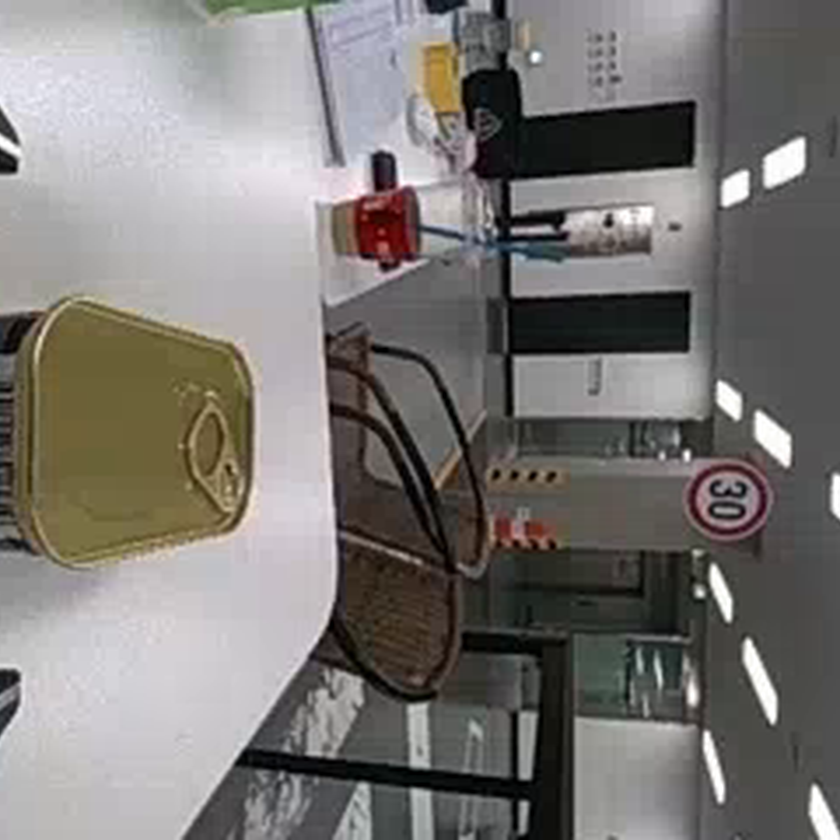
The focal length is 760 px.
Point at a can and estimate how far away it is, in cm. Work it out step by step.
Pixel: (47, 428)
Edge pixels: (41, 553), (52, 308)
Size in the image = √((52 − 41)² + (553 − 308)²) = 245 px
Actual size ≈ 4.8 cm
Depth = focal length × actual size ÷ size in the image = 760 × 4.8 ÷ 245 = 14.9 cm
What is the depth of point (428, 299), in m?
5.813
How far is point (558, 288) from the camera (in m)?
9.354
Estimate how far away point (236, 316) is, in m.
0.348
